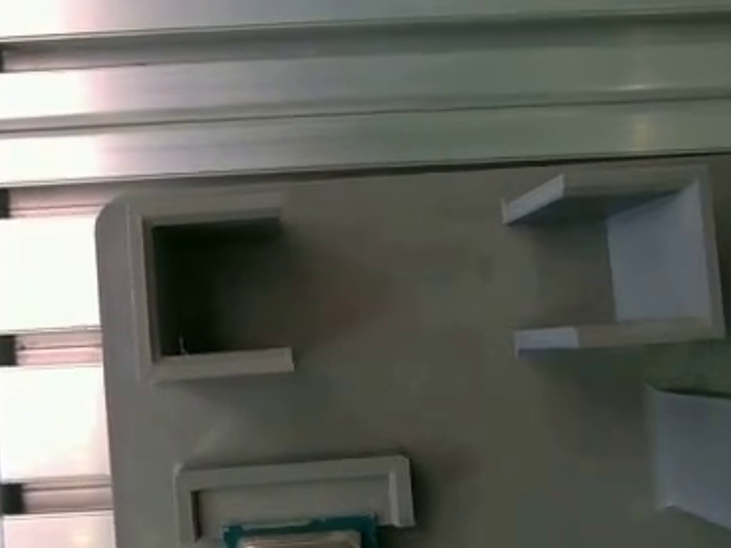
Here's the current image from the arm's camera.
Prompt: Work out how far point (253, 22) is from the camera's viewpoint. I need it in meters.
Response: 0.216 m

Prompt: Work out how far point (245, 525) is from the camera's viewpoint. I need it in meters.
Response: 0.190 m

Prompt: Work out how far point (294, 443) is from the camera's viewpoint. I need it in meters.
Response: 0.202 m

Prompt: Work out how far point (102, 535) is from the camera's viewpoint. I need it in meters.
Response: 0.199 m

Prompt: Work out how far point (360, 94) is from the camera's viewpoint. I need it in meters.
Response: 0.219 m

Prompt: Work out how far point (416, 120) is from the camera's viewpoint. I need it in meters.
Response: 0.220 m

